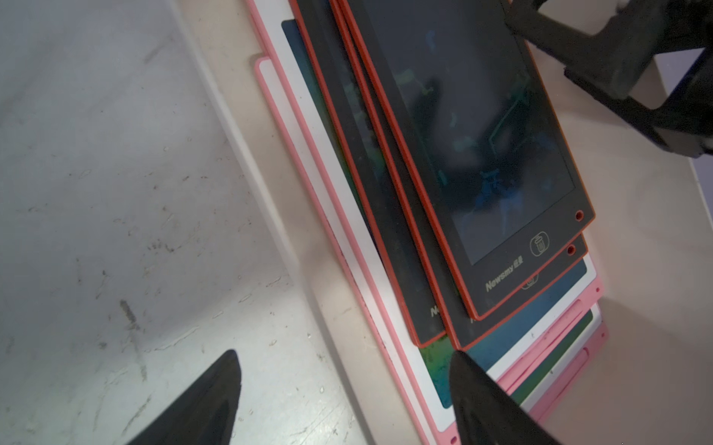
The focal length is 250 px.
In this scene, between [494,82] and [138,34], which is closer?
[138,34]

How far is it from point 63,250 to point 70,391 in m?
0.058

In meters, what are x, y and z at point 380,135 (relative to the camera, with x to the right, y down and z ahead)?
(0.013, -0.045, 0.139)

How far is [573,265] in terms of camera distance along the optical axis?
0.209 m

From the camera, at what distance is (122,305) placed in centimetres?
11.8

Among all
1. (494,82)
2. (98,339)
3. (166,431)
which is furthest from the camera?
(494,82)

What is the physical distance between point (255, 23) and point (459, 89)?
0.121m

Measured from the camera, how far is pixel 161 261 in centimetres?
12.4

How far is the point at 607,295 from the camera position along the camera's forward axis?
0.229 m

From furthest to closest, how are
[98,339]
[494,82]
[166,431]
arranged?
[494,82] > [98,339] > [166,431]

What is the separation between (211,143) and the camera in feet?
0.450

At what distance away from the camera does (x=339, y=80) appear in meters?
0.138

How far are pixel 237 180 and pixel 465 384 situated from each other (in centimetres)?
13.7

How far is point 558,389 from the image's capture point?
199 mm

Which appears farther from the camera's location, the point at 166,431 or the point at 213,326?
the point at 213,326

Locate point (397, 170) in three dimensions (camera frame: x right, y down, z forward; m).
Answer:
(0.023, -0.027, 0.141)

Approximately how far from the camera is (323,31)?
0.137 m

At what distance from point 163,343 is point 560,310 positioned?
263 mm

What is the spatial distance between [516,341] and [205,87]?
0.810 ft

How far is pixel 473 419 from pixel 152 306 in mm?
143

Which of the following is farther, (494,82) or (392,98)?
(494,82)

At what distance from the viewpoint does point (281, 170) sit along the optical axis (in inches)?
5.84

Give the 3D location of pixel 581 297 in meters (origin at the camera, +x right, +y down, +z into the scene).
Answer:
(0.181, 0.057, 0.210)
